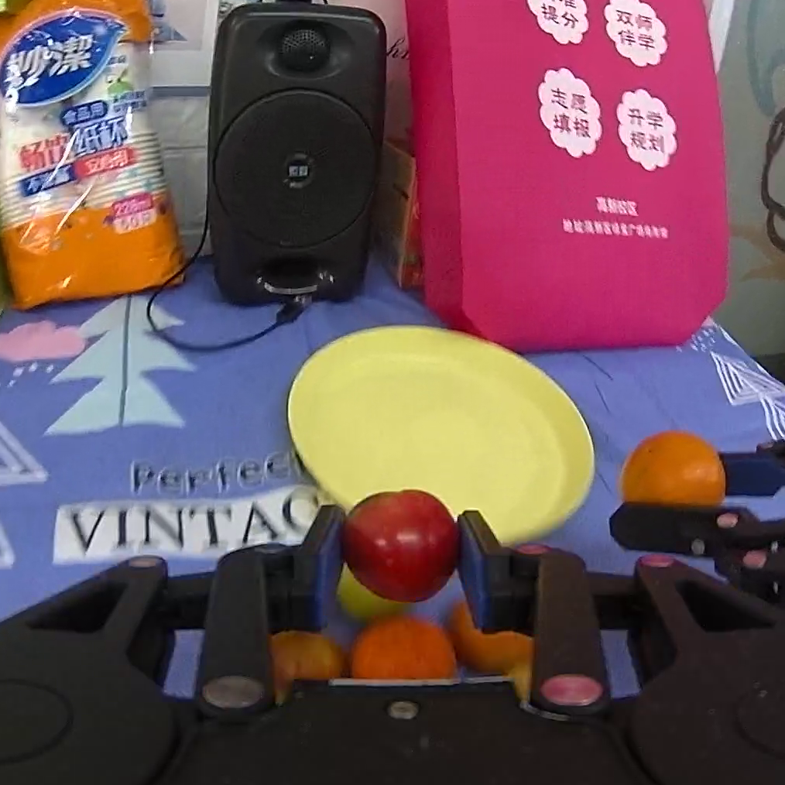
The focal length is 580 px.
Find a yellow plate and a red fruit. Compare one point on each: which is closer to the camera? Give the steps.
Yellow plate: at (449, 415), depth ≈ 37.4 cm
Red fruit: at (402, 541), depth ≈ 14.0 cm
Depths: 14.0 < 37.4
Answer: red fruit
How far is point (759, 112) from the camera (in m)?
0.645
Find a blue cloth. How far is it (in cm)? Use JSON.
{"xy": [6, 464], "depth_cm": 27.3}
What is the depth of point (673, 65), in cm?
43.3
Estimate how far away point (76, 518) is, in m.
0.257
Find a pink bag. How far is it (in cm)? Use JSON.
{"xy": [570, 121], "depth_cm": 40.2}
